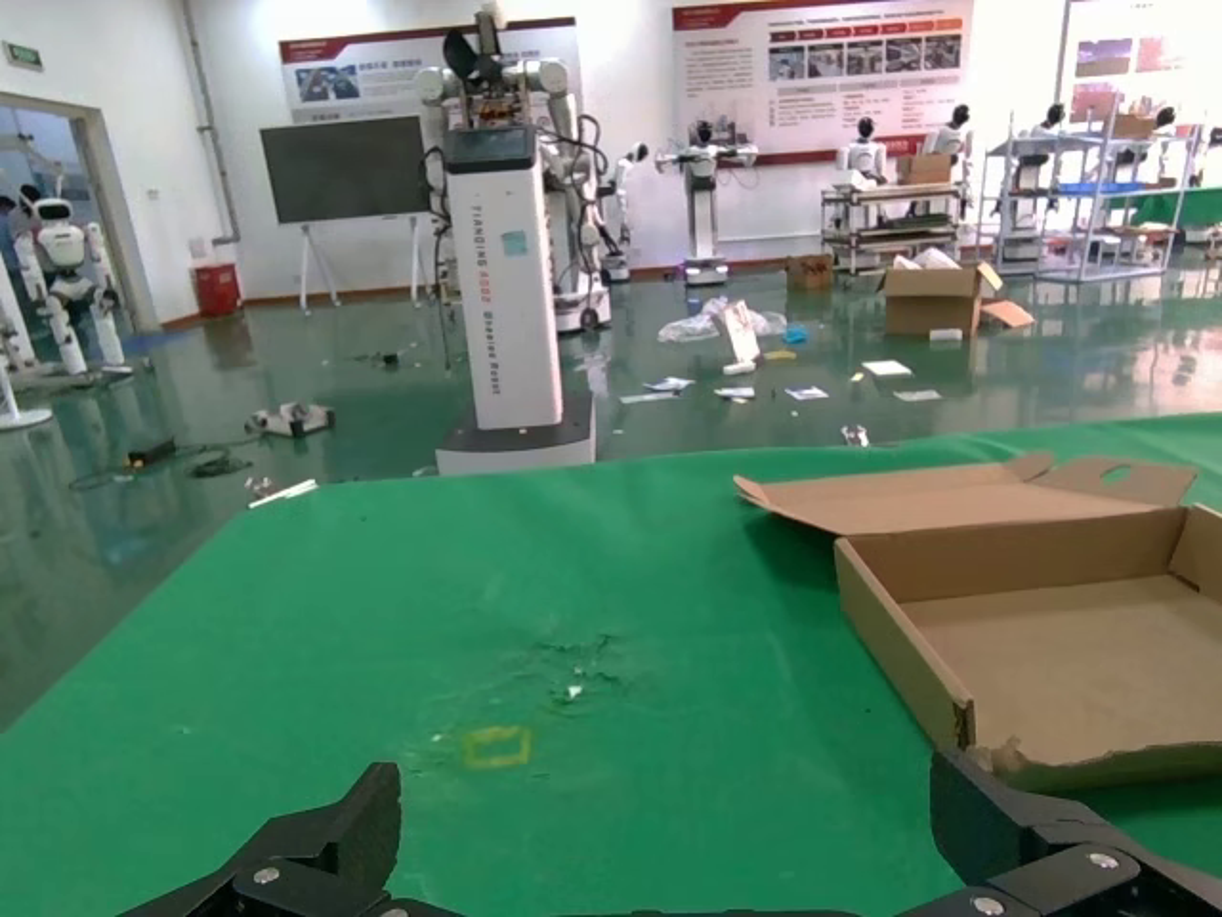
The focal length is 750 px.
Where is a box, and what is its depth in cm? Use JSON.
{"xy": [930, 167], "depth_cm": 538.3}
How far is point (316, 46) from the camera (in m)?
5.785
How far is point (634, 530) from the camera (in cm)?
66.3
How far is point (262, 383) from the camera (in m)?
4.432
